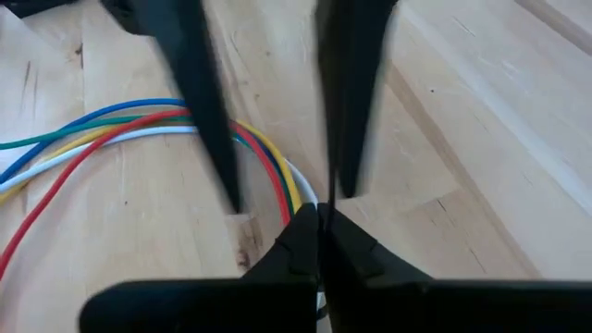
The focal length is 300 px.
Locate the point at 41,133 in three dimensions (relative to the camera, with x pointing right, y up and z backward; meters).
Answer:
(-0.201, 0.026, -0.235)

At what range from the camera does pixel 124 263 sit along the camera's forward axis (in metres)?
0.18

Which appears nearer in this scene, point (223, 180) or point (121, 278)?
point (223, 180)

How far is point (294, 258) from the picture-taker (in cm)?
6.4

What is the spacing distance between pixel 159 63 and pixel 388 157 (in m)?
0.20

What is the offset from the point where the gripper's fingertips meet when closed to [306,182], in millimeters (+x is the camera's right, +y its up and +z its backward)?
(-3, 9, -71)

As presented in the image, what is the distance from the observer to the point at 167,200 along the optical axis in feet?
0.62

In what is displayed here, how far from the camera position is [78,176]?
0.690 feet

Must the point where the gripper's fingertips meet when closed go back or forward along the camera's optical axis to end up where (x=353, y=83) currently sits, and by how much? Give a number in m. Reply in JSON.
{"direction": "back", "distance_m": 0.037}

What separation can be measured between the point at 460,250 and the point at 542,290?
0.13 meters

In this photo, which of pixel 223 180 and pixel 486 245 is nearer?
pixel 223 180

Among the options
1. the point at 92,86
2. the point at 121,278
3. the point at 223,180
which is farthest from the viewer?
the point at 92,86

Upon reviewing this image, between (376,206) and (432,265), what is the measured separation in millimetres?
40

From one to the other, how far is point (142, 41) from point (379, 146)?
0.755 ft

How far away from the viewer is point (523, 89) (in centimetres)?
18.5

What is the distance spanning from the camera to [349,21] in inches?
2.79

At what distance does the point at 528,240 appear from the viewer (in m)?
0.15

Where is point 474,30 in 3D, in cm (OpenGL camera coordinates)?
(12.8, 9.8, -21.2)

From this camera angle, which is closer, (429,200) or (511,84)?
(429,200)

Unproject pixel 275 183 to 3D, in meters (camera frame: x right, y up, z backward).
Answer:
(-0.012, -0.010, -0.180)

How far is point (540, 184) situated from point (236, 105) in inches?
7.49

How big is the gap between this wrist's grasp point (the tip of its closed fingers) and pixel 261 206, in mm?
76

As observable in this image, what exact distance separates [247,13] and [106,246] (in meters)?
0.21

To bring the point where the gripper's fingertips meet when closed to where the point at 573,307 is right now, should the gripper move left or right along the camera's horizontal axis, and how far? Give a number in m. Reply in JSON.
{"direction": "right", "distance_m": 0.024}

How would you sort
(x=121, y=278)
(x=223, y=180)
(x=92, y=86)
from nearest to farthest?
(x=223, y=180) < (x=121, y=278) < (x=92, y=86)

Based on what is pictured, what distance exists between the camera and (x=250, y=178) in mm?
188

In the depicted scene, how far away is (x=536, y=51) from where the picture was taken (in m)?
0.20
